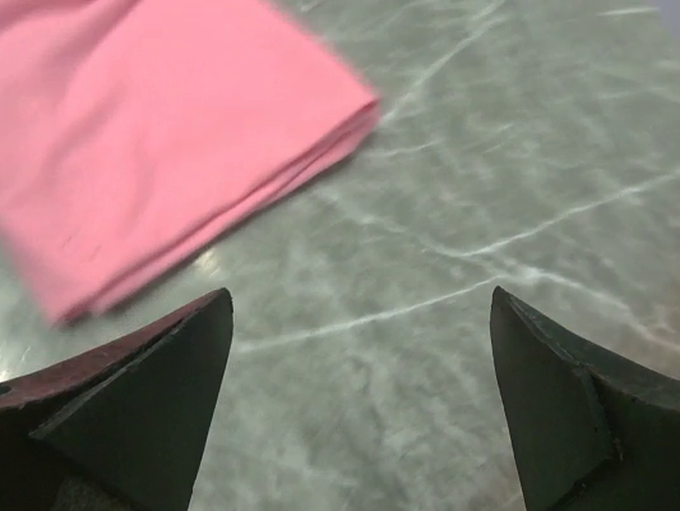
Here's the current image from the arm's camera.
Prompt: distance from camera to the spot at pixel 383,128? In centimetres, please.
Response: 32.2

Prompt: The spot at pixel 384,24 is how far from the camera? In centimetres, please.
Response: 34.1

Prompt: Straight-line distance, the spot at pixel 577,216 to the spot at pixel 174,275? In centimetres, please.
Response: 27.0

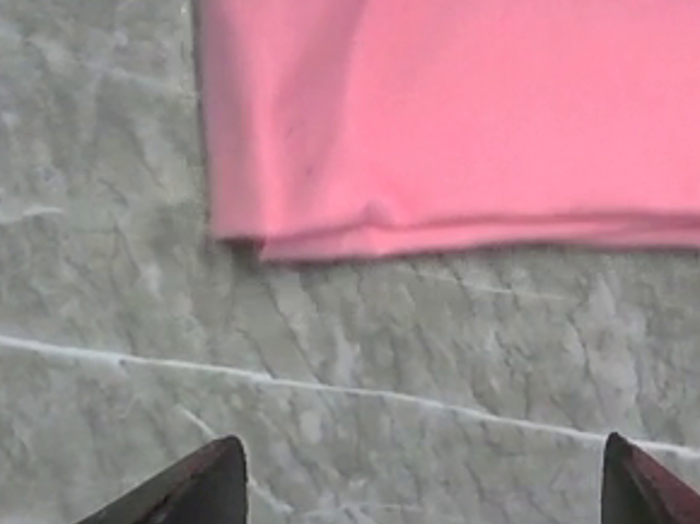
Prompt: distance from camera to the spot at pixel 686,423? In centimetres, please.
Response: 31.4

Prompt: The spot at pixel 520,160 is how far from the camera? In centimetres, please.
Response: 28.4

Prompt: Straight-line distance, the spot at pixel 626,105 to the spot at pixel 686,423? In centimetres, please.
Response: 11.1

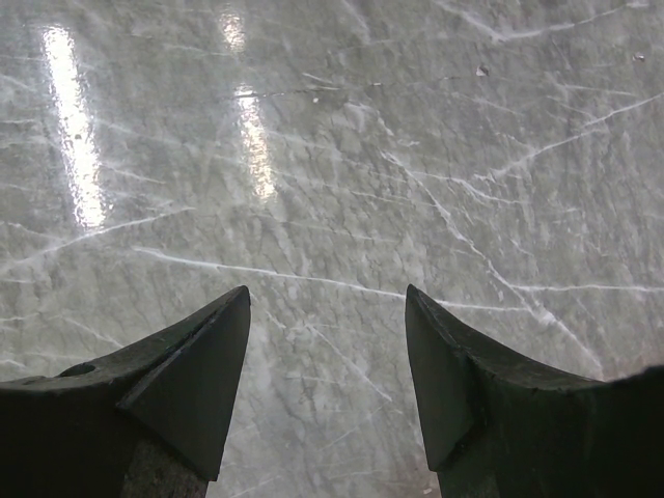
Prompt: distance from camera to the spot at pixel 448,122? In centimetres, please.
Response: 35.5

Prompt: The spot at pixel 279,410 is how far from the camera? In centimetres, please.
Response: 30.2

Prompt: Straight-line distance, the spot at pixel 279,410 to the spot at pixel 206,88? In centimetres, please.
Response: 24.3

